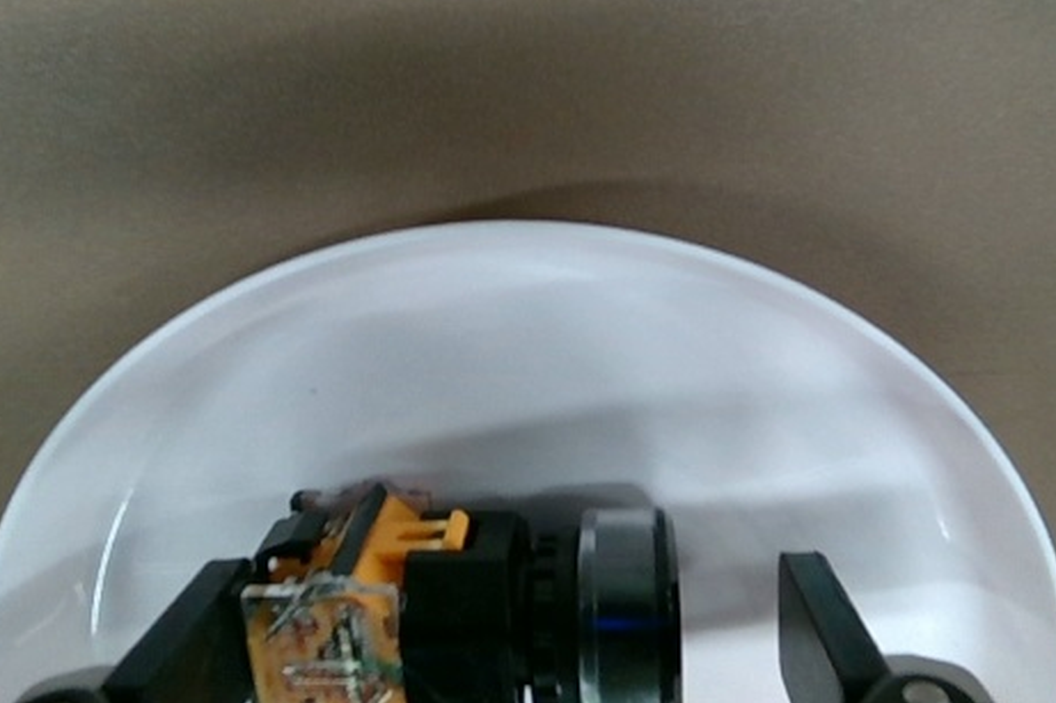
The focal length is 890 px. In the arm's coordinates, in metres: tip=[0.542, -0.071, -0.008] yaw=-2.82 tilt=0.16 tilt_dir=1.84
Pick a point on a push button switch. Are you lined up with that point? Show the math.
Push button switch: pixel (459, 660)
Spot straight below the gripper: (517, 571)
Gap right in the picture ≈ -0.007 m
Gap up in the picture ≈ 0.005 m (measured parallel to the ground, though from here the point appears below the landing spot)
Picture right, in the arm's axes = (cos(yaw), sin(yaw)) = (cos(-2.82), sin(-2.82)) = (-0.949, -0.316)
Picture up, in the arm's axes = (-sin(yaw), cos(yaw)) = (0.316, -0.949)
Move = gap right × picture right + gap up × picture up = -0.007 × (-0.949, -0.316) + 0.005 × (0.316, -0.949) = (0.008, -0.003) m
Target = tip + move = (0.542, -0.071) + (0.008, -0.003) = (0.550, -0.074) m
Distance to move = √(0.008² + (-0.003)²) = 0.009 m
Lined up (within 0.02 m)? 0.009 < 0.02, so yes
